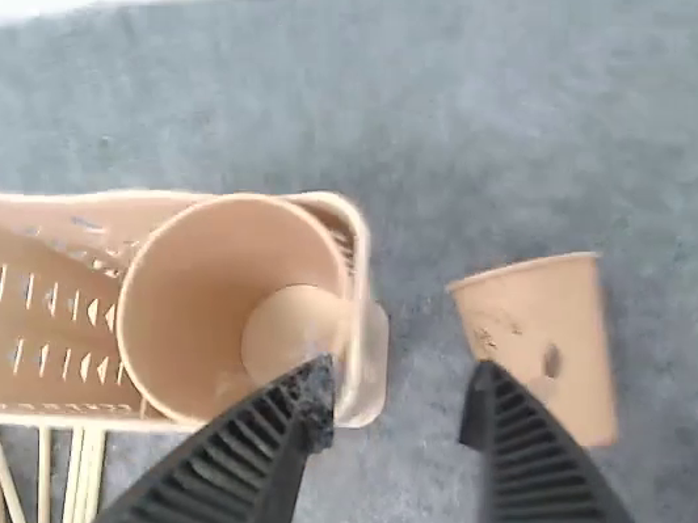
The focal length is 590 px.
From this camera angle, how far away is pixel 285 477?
0.10 m

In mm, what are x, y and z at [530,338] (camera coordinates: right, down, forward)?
(83, 35, 270)

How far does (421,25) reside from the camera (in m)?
0.39

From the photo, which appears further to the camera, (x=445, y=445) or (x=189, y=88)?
(x=189, y=88)

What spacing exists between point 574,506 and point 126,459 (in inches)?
12.55

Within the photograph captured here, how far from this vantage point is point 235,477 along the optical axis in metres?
0.10

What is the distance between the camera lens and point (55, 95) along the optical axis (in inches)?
16.61

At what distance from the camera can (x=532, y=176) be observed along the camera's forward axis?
352 millimetres

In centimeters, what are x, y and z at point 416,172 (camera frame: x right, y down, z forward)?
(4.1, -5.4, 36.4)

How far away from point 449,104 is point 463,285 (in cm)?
13.8

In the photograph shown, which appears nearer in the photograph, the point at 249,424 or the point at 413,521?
the point at 249,424

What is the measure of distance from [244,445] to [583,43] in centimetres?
35.1

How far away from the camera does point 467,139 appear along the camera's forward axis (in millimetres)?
364

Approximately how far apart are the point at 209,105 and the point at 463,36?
171mm

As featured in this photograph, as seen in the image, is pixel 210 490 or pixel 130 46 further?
pixel 130 46

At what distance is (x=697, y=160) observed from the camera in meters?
0.34

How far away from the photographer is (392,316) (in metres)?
0.34
